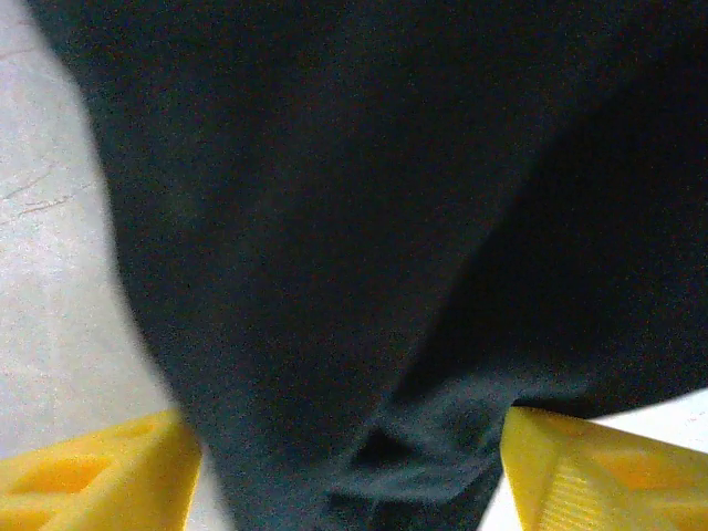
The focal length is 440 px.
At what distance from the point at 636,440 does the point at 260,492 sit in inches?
3.12

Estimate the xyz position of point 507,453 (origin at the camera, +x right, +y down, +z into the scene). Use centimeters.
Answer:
(3.4, 4.0, 9.3)

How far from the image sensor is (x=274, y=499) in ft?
0.34

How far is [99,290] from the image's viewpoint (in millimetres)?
111

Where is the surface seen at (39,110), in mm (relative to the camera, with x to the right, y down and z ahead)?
(-77, -39, 108)

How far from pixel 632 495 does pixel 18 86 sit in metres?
0.15

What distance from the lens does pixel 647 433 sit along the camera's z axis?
0.26m

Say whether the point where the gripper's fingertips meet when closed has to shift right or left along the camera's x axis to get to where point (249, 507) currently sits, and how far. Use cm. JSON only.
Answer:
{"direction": "left", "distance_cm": 2.5}

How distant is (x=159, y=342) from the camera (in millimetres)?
104

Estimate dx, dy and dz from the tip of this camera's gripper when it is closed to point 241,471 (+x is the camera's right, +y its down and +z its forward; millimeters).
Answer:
(-25, 12, 7)

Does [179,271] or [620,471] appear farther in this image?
[179,271]

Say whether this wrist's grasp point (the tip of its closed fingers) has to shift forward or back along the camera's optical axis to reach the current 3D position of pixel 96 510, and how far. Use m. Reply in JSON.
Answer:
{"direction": "back", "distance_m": 0.035}

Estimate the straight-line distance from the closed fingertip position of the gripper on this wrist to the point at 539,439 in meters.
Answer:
0.04

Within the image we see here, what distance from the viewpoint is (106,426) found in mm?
110

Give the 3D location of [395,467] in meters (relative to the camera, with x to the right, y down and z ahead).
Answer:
(0.012, 0.050, 0.108)

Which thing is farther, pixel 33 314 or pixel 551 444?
pixel 33 314

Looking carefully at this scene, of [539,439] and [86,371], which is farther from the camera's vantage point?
[86,371]

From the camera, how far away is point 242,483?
10.1 centimetres

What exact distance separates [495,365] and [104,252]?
10.3 cm

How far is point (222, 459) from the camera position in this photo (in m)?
0.10

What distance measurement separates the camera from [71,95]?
0.365 feet

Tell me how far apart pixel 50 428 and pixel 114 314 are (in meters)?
0.03

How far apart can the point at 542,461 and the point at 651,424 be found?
0.24m

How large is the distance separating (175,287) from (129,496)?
0.152 ft

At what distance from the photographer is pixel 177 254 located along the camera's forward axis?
100 millimetres
